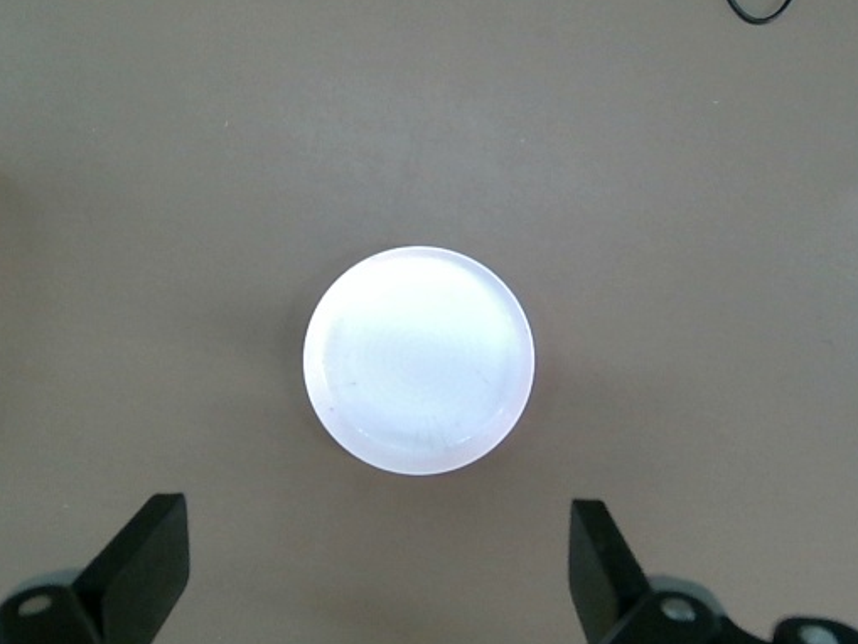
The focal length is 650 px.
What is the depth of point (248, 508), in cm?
54.8
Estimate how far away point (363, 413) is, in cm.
53.8
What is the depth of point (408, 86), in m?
0.525
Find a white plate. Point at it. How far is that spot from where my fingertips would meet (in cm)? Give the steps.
Where the fingertips would meet: pixel (384, 514), depth ≈ 16.4 cm
White plate: pixel (417, 349), depth ≈ 53.4 cm
Ahead = object depth - fingertip depth = 53.4 - 16.4 = 37.0 cm
Right of the fingertips ≈ 0.3 cm
Down from the fingertips ≈ -0.1 cm
Distance = √(ahead² + right² + down²) = √(37.0² + 0.3² + (-0.1)²) = 37.0 cm
